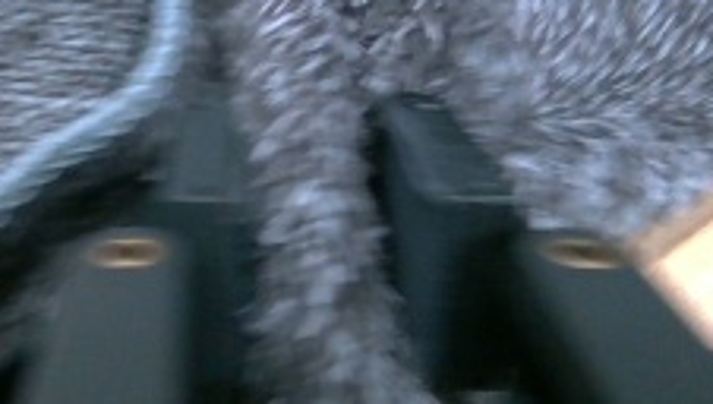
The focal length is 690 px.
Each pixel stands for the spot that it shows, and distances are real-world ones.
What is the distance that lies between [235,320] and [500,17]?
6.7 centimetres

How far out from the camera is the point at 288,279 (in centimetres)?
8.4

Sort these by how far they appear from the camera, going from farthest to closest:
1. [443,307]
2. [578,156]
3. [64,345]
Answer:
[578,156] → [443,307] → [64,345]

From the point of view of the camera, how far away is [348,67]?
100 millimetres

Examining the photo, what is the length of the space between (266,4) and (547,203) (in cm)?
5.0

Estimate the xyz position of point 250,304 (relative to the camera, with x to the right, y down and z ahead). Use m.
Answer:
(-0.013, 0.012, 0.083)

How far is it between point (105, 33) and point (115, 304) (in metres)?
0.056

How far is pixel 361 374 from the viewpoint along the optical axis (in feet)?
0.266

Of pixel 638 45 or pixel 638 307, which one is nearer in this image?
pixel 638 307

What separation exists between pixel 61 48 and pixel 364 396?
2.68 inches

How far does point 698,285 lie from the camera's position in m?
0.117

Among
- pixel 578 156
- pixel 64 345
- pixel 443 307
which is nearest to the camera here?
pixel 64 345

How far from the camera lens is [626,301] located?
0.071 m

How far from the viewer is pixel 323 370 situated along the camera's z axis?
0.264 ft

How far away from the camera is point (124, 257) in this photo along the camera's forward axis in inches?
2.82

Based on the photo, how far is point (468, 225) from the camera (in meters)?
0.081

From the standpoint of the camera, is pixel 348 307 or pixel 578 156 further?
pixel 578 156

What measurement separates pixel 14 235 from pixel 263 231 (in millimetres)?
35

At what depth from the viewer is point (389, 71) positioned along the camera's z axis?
103 mm

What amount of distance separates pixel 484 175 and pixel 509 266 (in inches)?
0.49

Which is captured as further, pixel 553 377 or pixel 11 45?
pixel 11 45

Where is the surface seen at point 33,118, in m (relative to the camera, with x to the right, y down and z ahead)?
(-0.047, -0.012, 0.094)

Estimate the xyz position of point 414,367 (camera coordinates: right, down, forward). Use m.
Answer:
(0.007, 0.020, 0.087)
